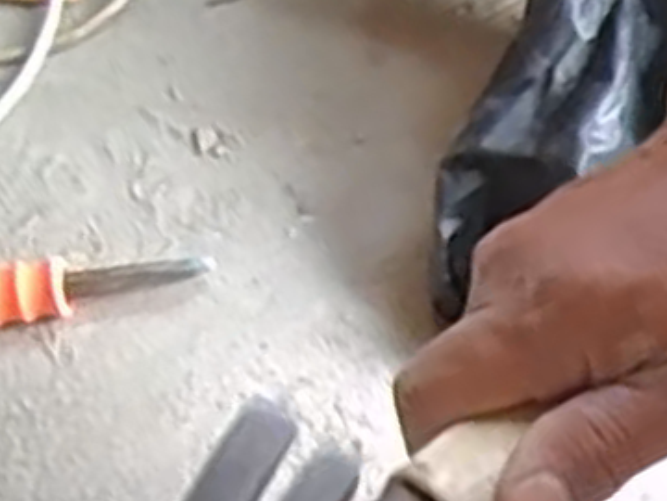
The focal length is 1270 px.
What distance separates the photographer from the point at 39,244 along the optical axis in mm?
723

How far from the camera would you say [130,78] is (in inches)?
31.36

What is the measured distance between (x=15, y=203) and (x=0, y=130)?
0.055m

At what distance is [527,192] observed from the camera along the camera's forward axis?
64.6cm

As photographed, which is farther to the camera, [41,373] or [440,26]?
[440,26]

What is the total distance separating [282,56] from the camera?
80.7 cm

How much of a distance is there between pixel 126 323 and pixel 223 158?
5.05 inches

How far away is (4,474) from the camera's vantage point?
0.631m

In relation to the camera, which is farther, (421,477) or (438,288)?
(438,288)

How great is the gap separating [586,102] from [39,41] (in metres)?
0.365

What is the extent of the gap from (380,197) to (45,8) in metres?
0.273

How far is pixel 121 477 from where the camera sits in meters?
0.625

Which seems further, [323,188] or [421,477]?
[323,188]

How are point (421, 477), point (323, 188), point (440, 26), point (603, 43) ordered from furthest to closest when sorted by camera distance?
1. point (440, 26)
2. point (323, 188)
3. point (603, 43)
4. point (421, 477)

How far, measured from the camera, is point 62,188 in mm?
746

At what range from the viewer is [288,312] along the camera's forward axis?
0.679m

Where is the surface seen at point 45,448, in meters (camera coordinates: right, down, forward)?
(-0.142, 0.098, 0.638)

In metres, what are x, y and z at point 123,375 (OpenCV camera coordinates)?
(-0.107, 0.064, 0.657)

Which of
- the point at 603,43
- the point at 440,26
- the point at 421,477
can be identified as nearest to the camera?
the point at 421,477

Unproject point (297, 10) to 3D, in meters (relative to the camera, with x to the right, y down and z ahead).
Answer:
(-0.024, -0.157, 0.831)

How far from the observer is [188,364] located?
66.1 centimetres

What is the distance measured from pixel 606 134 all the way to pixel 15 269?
0.316 metres

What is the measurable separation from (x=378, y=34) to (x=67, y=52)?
0.198m
